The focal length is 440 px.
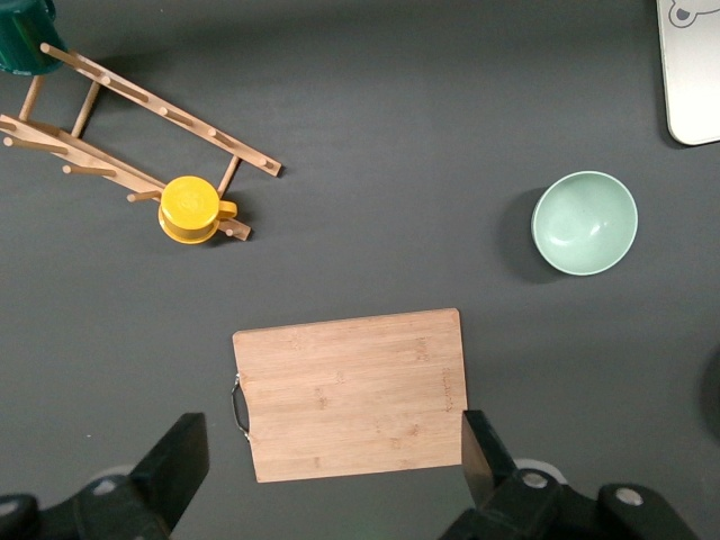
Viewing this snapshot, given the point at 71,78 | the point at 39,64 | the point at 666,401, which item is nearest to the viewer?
the point at 39,64

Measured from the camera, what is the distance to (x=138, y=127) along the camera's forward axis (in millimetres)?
616

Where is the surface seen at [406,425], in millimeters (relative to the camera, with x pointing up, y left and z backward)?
(-226, -65, -652)

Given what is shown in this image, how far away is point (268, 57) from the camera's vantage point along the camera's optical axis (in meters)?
0.60

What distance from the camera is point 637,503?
0.09 metres

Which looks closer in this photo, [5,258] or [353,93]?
[353,93]

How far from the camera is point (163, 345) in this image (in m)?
0.66

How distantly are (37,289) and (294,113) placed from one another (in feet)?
1.53

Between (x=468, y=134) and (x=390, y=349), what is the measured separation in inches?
12.73

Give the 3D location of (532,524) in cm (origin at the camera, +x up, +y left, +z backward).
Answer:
(-5.1, -3.4, -8.8)

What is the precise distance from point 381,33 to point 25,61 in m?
0.43

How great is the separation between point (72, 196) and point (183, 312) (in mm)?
232

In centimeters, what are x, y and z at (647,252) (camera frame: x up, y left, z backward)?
(3.2, -40.8, -62.1)

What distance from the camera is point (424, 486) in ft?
2.21

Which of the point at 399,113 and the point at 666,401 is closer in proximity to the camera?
the point at 399,113

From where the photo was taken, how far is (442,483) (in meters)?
0.67

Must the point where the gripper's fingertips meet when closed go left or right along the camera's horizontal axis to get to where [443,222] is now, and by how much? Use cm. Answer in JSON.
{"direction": "right", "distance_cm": 12.5}

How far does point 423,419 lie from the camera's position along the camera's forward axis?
650 mm

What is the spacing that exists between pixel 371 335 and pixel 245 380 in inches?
7.91

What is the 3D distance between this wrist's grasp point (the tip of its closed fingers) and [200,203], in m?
0.43

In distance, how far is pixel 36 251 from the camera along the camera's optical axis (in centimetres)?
64.3

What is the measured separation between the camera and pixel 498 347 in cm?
64.4

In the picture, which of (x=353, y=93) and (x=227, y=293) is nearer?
(x=353, y=93)

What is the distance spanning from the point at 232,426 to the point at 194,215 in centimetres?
34.1

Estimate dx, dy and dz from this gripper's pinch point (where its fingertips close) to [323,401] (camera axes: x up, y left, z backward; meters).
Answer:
(-0.126, 0.049, -0.486)

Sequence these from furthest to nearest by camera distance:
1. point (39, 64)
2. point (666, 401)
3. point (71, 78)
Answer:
point (666, 401)
point (71, 78)
point (39, 64)

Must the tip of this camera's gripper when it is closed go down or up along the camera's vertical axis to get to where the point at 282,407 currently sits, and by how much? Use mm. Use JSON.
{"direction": "down", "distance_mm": 137}
